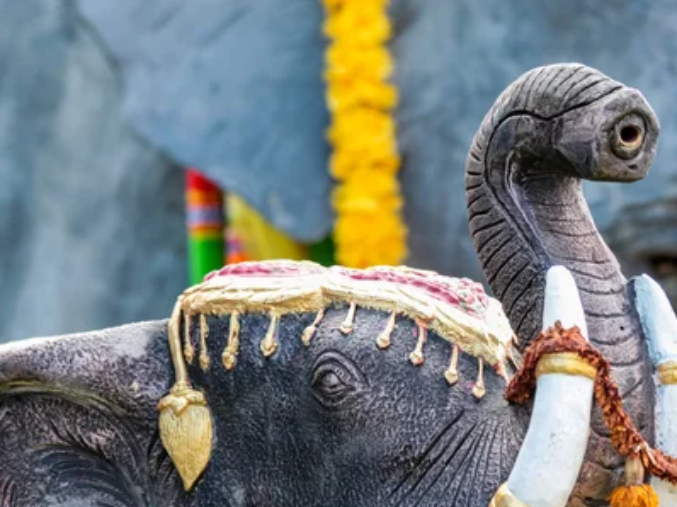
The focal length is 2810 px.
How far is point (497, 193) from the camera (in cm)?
194.8
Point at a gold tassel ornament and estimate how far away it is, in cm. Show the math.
Position in the image: (184, 415)
Opposite edges: (176, 301), (191, 487)
Size in the image = √((191 − 176)² + (487 − 301)²) = 187 px
True size ≈ 12.9 cm
Distance from the camera = focal length × true size / size in the image = 2810 × 12.9 / 187 = 193.8 cm
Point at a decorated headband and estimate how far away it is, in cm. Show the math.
Position in the image: (315, 298)
Opposite edges: (172, 359), (485, 295)
Size in the image = √((485 − 172)² + (359 − 295)²) = 319 px
True size ≈ 22.1 cm
Distance from the camera = focal length × true size / size in the image = 2810 × 22.1 / 319 = 194.7 cm
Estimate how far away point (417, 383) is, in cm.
189.7
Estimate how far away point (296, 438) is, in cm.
193.2
